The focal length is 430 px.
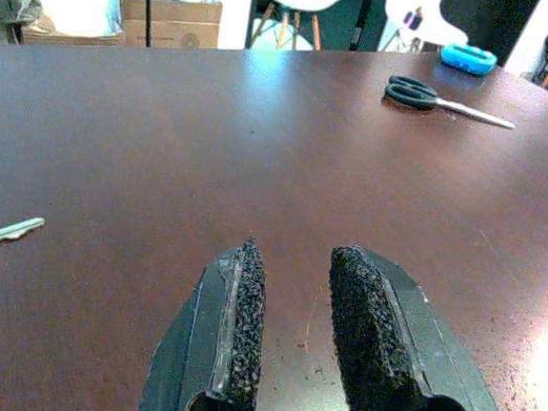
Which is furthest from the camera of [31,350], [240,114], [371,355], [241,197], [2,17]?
[2,17]

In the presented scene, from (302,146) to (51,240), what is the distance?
0.194 metres

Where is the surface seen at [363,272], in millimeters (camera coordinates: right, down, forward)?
(19, 14, 90)

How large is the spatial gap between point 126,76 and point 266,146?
157 mm

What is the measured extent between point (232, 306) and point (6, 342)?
0.129 metres

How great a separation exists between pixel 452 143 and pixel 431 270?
0.649 feet

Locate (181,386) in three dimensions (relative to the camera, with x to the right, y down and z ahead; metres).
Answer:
(-0.015, 0.029, 0.066)

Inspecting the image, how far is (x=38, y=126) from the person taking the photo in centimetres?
28.6

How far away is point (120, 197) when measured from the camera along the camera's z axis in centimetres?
24.1

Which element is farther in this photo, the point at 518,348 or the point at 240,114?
the point at 240,114

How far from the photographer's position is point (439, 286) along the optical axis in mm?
229

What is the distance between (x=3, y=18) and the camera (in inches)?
48.42

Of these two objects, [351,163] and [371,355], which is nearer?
[371,355]

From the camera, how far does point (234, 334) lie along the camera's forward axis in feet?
0.243

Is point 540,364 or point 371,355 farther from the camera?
point 540,364

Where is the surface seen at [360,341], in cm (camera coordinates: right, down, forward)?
(1.7, 2.7, 8.3)

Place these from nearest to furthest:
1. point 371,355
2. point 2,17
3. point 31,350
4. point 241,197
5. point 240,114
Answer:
point 371,355
point 31,350
point 241,197
point 240,114
point 2,17

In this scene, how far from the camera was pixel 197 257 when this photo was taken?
0.704ft

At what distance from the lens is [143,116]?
0.325 metres

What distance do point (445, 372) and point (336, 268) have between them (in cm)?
4.3

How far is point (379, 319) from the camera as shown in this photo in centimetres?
7.8

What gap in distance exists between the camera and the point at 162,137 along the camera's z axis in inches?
11.97

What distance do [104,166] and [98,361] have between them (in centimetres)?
13.8
